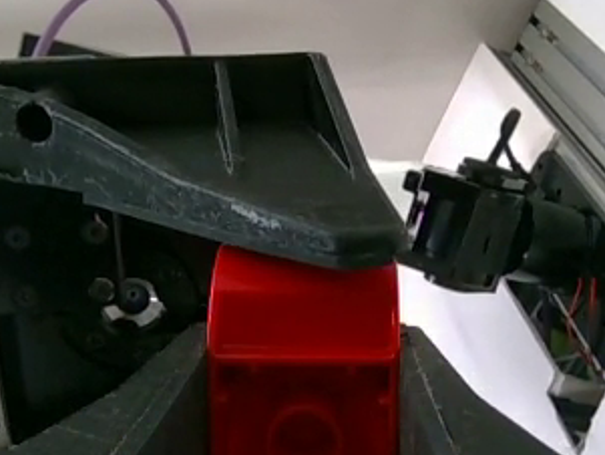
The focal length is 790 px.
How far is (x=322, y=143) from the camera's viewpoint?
0.168 metres

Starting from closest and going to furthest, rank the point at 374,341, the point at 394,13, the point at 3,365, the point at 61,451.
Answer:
the point at 61,451 → the point at 374,341 → the point at 3,365 → the point at 394,13

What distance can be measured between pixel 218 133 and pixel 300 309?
6.1cm

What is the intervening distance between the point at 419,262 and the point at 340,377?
0.401 metres

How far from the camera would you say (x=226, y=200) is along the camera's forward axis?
0.435ft

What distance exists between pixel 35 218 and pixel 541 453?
0.143 m

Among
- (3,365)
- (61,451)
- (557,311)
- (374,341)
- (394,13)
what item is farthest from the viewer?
(394,13)

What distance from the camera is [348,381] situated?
12.6cm

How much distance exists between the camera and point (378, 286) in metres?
0.129

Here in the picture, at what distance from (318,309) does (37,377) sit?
0.392 feet

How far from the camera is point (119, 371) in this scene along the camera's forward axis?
0.715 feet

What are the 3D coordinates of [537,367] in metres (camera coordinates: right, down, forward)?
(0.185, 0.110, 0.610)

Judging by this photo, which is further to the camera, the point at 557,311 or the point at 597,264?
the point at 557,311

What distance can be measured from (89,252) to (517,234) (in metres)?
0.398

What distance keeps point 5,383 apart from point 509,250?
0.397 m

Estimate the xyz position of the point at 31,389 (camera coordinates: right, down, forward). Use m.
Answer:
(-0.074, 0.044, 0.217)

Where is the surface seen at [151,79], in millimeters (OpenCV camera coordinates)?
(-34, -33, 181)

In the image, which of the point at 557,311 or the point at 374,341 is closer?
the point at 374,341

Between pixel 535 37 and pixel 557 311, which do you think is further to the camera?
pixel 535 37

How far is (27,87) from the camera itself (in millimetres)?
177

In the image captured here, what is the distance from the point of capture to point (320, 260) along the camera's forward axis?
0.400ft

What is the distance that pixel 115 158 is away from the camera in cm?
14.8

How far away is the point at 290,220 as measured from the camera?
125 mm
